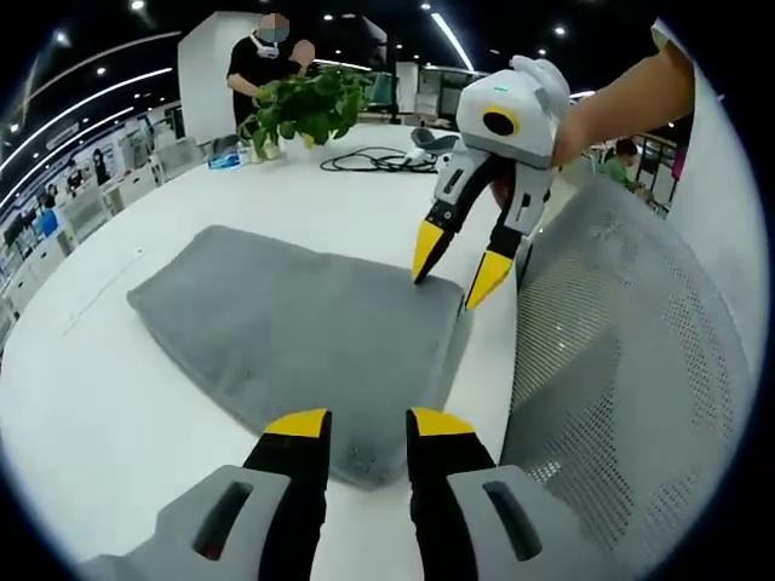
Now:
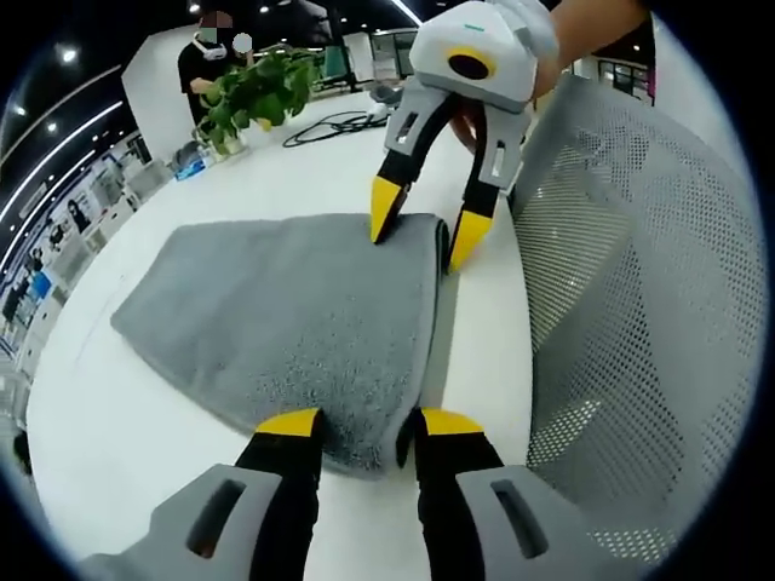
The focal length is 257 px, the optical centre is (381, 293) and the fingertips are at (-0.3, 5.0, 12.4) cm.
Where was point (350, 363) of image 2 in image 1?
[370, 399]
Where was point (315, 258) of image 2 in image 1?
[347, 299]
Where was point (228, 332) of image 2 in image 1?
[258, 345]
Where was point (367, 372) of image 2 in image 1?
[383, 408]
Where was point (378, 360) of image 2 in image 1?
[393, 400]
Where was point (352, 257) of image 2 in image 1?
[382, 309]
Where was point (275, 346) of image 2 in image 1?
[303, 372]
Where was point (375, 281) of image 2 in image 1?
[399, 335]
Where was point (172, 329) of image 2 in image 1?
[197, 327]
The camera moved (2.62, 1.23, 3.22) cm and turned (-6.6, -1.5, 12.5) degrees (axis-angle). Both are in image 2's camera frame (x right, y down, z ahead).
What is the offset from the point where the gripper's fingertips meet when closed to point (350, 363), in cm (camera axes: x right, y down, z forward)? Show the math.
In image 1: (370, 399)
Lens distortion: small
Corrected for the turn = (370, 399) rotated by (6.6, 1.5, -12.5) degrees = (396, 365)
Parallax in x = 396 − 350 = 46 px
Pixels from centre = 396 − 381 = 15 px
Depth = (focal length × move right − pixels from centre × move ahead) / parallax = (257 × 2.62 − 15 × 3.22) / 46 = (673.34 − 48.3) / 46 = 625.04 / 46 = 13.6 cm
Right of the camera = (x − centre x) × depth / focal length = (350 − 381) × 13.6 / 257 = -1.6 cm
Down from the camera = (y − centre y) × depth / focal length = (363 − 293) × 13.6 / 257 = 3.7 cm
From the fingertips = (right, down, depth) − fingertips = (-1.6, 3.7, 13.6) − (-0.3, 5.0, 12.4) = (-1.3, -1.3, 1.2) cm
Between the fingers? maybe
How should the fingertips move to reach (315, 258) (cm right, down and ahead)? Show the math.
In image 1: (347, 299)
Lens distortion: small
Corrected for the turn = (347, 299) rotated by (6.6, 1.5, -12.5) degrees = (353, 276)
Parallax in x = 353 − 315 = 38 px
Pixels from centre = 353 − 381 = -28 px
Depth = (focal length × move right − pixels from centre × move ahead) / parallax = (257 × 2.62 − (-28) × 3.22) / 38 = (673.34 − (-90.16)) / 38 = 763.5 / 38 = 20.1 cm
Right of the camera ≈ -5.3 cm
Down from the camera ≈ -2.9 cm
From the fingertips = (right, down, depth) − fingertips = (-5.3, -2.9, 20.1) − (-0.3, 5.0, 12.4) = (-5.0, -7.9, 7.7) cm
Between the fingers? no
